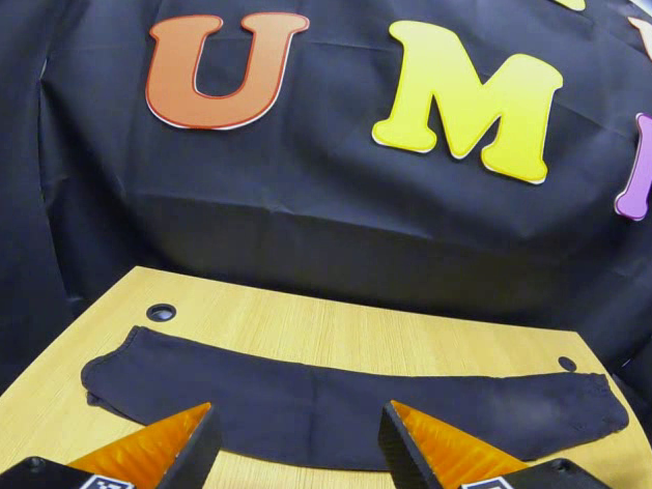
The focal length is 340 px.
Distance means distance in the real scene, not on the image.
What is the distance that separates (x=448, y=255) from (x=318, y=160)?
0.327 m

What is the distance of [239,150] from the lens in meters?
0.581

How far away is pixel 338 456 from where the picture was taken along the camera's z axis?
0.315 meters

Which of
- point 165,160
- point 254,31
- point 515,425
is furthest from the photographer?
point 165,160

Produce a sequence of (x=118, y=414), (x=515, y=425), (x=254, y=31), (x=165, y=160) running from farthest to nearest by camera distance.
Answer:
1. (x=165, y=160)
2. (x=254, y=31)
3. (x=515, y=425)
4. (x=118, y=414)

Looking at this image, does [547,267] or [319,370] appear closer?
[319,370]

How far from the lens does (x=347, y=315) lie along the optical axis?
25.04 inches

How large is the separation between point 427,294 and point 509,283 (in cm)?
19.7

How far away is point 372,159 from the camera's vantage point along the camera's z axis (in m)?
0.575

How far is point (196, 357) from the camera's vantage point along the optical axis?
1.430ft

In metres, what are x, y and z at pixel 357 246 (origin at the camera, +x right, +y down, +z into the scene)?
(0.060, 0.003, 0.638)

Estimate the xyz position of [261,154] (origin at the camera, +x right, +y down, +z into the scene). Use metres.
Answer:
(-0.115, -0.189, 0.582)

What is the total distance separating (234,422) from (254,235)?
40.0 cm

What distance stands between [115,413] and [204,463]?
325 millimetres

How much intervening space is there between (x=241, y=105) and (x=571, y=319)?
0.976m

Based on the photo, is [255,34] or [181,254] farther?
[181,254]

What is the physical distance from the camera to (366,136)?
1.847 ft

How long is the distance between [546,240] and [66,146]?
110.2 cm

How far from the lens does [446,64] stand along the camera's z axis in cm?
50.4

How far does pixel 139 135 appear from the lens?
575 millimetres

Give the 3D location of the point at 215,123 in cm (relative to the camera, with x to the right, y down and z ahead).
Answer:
(-20.2, -26.3, 56.3)

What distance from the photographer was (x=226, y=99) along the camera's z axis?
547 millimetres

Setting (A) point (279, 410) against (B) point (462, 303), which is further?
(B) point (462, 303)
